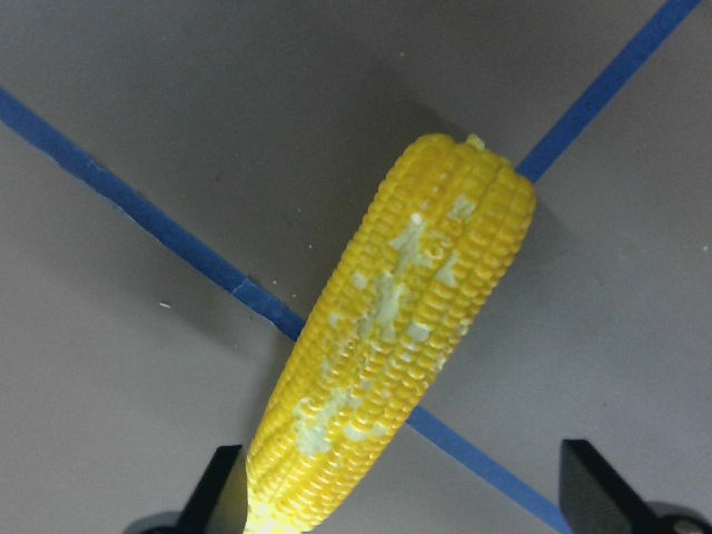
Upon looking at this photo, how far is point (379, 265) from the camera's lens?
16.3 centimetres

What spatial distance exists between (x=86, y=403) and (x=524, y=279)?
190mm

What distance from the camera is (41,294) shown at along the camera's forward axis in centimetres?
20.3

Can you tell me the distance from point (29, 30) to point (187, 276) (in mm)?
102

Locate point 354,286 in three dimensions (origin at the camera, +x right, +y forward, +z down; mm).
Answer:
(-2, 169, 6)

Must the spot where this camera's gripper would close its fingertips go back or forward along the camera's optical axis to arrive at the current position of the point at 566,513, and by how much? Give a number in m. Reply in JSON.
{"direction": "back", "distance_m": 0.019}

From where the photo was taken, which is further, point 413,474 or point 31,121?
point 413,474

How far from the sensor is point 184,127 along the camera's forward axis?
0.190m

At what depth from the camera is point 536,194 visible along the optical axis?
203 millimetres

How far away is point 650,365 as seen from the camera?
0.736 feet

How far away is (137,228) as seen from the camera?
0.199 metres

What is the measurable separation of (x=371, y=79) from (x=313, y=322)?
91mm

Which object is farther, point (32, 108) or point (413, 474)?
point (413, 474)

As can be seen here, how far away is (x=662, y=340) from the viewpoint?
22.2 cm

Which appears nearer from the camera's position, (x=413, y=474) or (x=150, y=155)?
(x=150, y=155)

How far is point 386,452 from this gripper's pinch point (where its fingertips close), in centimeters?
7.3

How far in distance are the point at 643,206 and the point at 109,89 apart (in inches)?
8.21

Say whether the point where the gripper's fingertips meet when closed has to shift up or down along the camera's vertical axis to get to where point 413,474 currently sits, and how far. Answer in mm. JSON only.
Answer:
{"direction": "down", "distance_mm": 35}

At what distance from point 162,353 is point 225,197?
0.070 metres

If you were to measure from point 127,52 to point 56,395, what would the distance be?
0.461 ft

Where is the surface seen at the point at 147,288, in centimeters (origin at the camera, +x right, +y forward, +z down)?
(-8.4, 20.5, 0.8)

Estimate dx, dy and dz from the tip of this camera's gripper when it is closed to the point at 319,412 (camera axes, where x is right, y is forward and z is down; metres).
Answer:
(-0.026, 0.016, -0.009)

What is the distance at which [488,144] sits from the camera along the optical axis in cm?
19.7

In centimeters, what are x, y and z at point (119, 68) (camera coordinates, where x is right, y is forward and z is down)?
(-8.6, 18.4, -7.2)

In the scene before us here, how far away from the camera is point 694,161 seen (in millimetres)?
203
